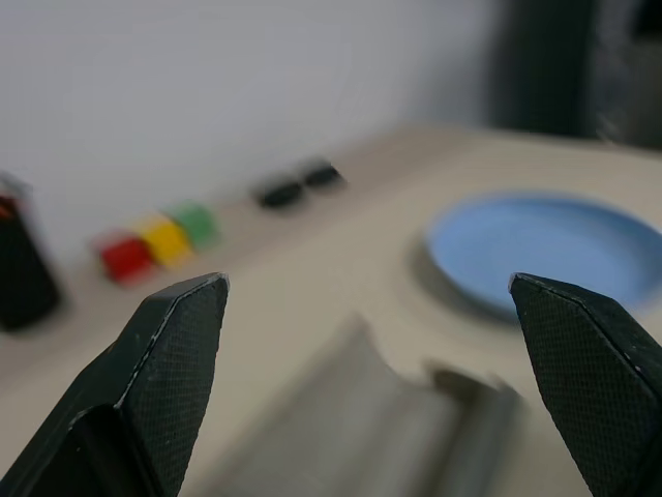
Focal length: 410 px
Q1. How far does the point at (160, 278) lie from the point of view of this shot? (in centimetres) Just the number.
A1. 45.9

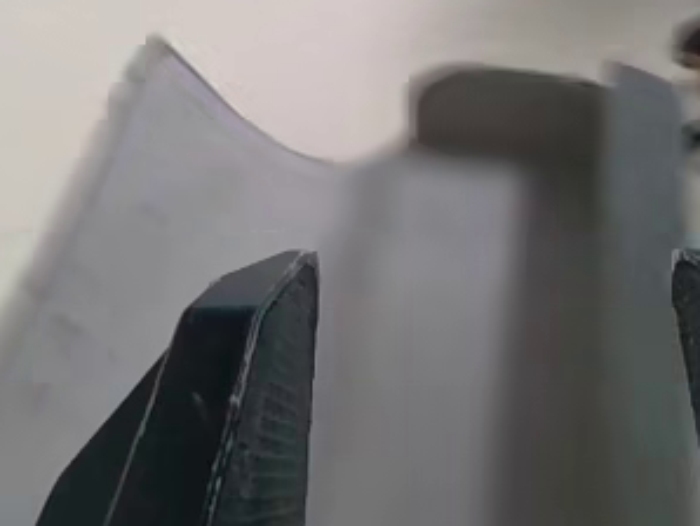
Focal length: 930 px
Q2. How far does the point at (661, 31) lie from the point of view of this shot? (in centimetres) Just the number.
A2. 21.7

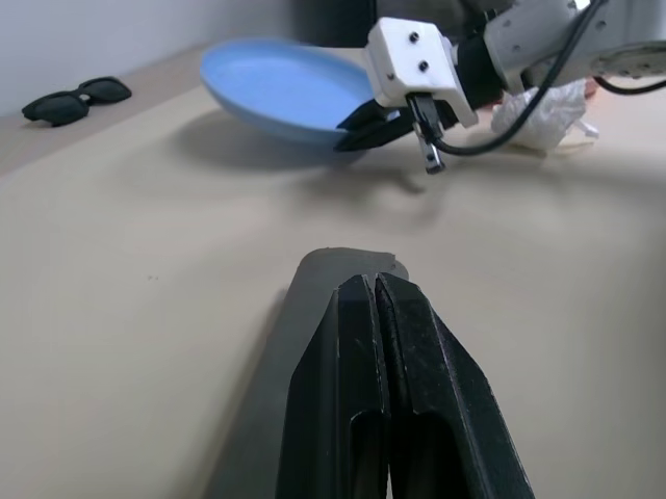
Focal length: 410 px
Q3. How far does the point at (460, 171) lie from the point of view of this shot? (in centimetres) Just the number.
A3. 32.7

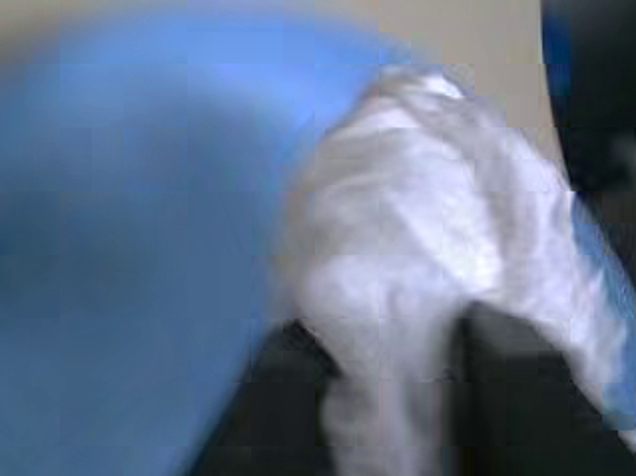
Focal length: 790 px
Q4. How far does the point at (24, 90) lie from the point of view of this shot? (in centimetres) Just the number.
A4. 15.8

